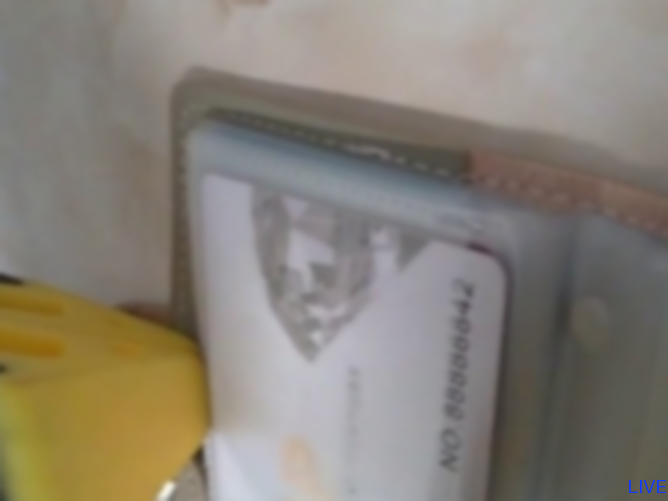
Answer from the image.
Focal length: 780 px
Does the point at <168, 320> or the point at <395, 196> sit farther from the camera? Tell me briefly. That would be the point at <168, 320>.
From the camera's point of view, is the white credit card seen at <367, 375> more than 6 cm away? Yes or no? yes
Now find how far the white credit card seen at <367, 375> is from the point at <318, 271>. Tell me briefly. approx 1.5 cm
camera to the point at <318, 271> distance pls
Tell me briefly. Looks like 10.4 cm.
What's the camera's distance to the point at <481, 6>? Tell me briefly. I'd estimate 8.9 cm.
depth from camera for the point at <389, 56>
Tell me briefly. Roughly 10.0 cm.
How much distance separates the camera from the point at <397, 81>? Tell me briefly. 10.0 cm, roughly.
